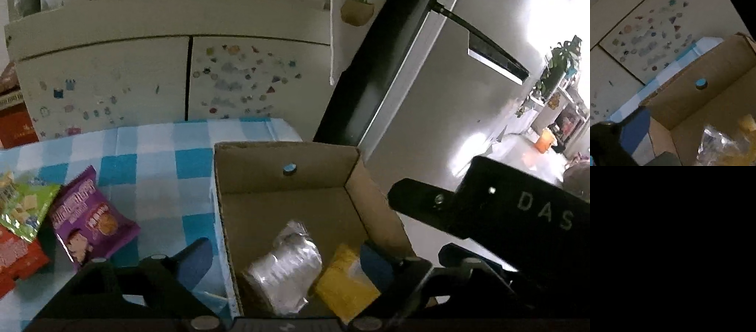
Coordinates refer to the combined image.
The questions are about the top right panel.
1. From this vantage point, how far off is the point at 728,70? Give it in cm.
approx. 34.6 cm
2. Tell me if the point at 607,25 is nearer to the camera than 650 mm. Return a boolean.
true
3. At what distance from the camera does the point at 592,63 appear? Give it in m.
approx. 0.451 m
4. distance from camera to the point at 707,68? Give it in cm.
approx. 33.9 cm
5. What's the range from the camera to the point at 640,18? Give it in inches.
approx. 17.1 in
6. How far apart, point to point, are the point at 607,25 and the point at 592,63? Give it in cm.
approx. 8.3 cm
